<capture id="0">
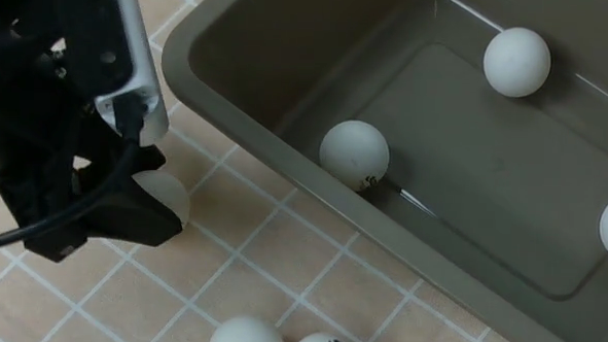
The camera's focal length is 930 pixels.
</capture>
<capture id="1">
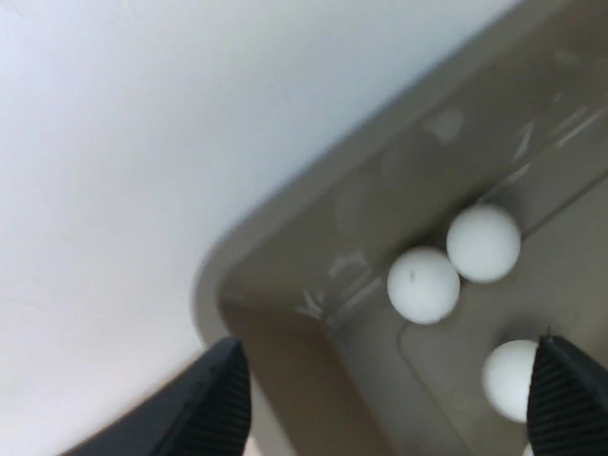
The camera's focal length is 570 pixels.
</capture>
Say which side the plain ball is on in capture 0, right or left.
right
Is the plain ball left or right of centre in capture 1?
right
